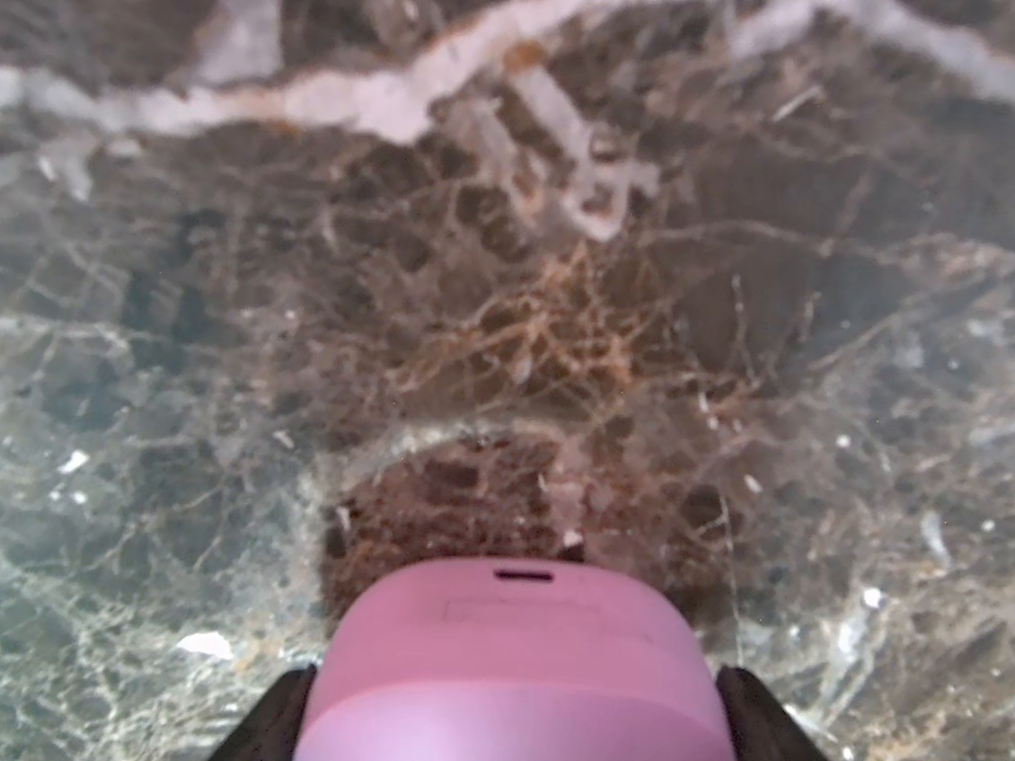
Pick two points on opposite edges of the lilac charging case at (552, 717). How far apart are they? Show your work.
True size ≈ 5.3 cm
Edges: (304, 717), (725, 717)
Apparent size = 725 - 304 = 421 px
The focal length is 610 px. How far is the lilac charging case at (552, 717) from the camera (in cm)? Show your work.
Distance from the camera = focal length × true size / apparent size = 610 × 5.3 / 421 = 7.7 cm
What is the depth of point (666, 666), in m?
0.077
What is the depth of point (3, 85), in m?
0.068
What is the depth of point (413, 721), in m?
0.074
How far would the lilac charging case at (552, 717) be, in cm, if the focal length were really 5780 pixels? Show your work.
Distance from the camera = focal length × true size / apparent size = 5780 × 5.3 / 421 = 72.8 cm
